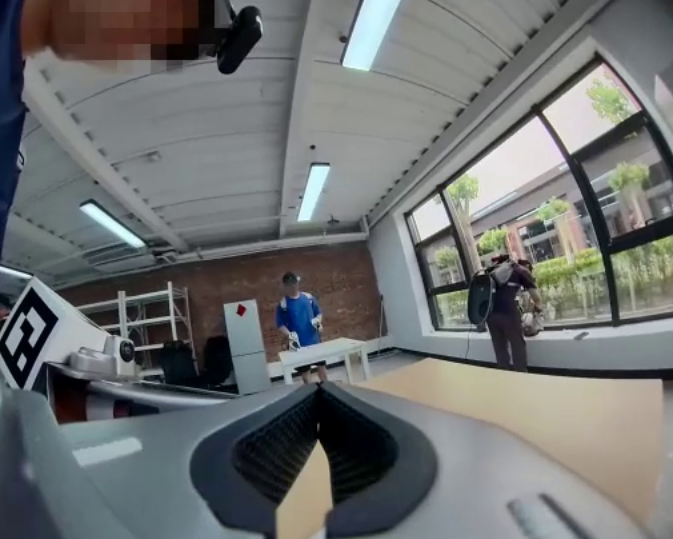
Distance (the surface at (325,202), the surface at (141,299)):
11.1 feet.
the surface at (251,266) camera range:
11.5 feet.
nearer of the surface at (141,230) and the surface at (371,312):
The surface at (141,230).
